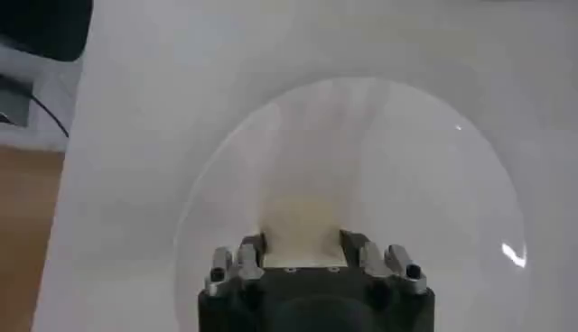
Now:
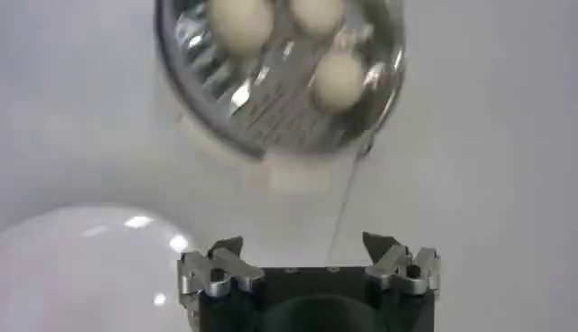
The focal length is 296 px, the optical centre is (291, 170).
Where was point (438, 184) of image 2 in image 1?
out of view
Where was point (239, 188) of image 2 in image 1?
[501, 43]
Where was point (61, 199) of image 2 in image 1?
[281, 91]
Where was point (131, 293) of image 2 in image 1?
[401, 216]
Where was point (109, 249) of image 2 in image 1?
[361, 152]
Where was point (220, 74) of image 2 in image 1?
out of view
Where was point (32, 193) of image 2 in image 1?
[246, 87]
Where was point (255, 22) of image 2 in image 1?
out of view
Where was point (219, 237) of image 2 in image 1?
[490, 123]
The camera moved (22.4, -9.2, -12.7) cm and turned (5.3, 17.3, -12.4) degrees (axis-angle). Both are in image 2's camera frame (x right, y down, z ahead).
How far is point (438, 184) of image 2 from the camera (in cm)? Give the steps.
Match in image 1: out of view, so can't triangulate
Estimated depth ≈ 70.6 cm
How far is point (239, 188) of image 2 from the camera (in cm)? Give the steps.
Match in image 1: (501, 43)
Lens distortion: small
Without the rotation = (501, 43) rotated by (-5.3, -17.3, 12.4) degrees = (399, 121)
Shift in x = 399 − 239 = 160 px
Pixels from centre = 399 − 291 = 108 px
Depth = (focal length × move right − pixels from centre × move ahead) ÷ shift = (296 × 22.4 − 108 × (-12.7)) ÷ 160 = (6630.4 − (-1371.6)) ÷ 160 = 8002 ÷ 160 = 50.0 cm
